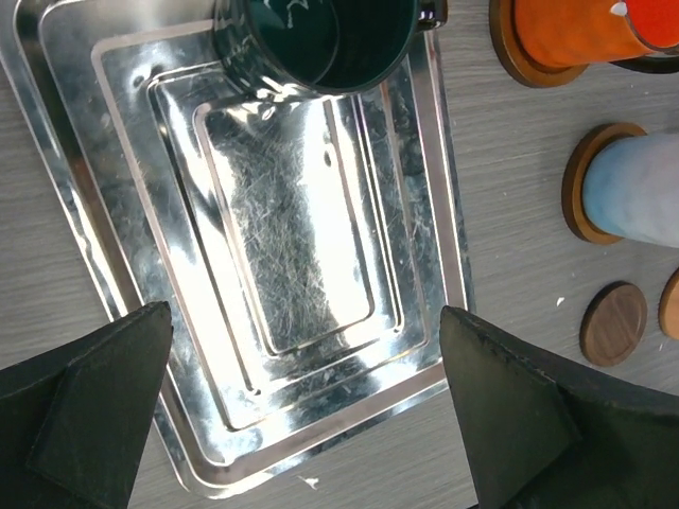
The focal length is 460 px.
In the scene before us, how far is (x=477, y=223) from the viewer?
15.03 inches

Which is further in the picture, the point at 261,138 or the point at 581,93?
the point at 581,93

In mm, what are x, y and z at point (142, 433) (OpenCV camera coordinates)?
(-54, 49, 122)

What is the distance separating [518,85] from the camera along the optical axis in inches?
14.56

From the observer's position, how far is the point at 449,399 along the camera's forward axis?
411mm

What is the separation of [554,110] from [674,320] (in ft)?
0.98

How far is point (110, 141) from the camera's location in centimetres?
25.4

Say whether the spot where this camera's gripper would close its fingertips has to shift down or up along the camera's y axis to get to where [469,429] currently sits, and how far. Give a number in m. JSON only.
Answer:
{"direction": "down", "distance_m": 0.028}

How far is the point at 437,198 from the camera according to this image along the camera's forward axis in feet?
1.17

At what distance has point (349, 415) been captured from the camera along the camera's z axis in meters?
0.36

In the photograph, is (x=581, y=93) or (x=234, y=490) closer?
(x=234, y=490)

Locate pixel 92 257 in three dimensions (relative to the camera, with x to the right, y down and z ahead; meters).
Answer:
(-0.145, 0.002, 0.261)

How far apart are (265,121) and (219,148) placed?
3.5 cm

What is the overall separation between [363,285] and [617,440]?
0.28 meters

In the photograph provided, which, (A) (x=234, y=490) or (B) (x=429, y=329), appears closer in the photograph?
(A) (x=234, y=490)

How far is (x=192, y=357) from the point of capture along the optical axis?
0.988 feet

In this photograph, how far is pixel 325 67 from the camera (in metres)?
0.29

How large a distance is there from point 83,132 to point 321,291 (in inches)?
7.18

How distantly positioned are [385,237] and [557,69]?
190 millimetres

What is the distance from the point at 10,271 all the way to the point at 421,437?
34.0 cm

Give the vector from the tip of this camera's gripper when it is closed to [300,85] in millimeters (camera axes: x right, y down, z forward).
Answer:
(-6, -96, 59)

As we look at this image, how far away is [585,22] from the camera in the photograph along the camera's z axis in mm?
296

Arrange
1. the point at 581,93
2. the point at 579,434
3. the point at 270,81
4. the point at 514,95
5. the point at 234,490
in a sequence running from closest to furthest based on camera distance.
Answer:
the point at 579,434
the point at 270,81
the point at 234,490
the point at 514,95
the point at 581,93

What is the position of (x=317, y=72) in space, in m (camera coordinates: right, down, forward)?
(-0.014, -0.116, 0.293)

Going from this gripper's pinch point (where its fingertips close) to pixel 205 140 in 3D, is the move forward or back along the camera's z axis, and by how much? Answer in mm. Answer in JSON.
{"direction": "forward", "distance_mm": 127}

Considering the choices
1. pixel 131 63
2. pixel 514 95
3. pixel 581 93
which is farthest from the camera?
pixel 581 93

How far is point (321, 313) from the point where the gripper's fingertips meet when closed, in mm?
189
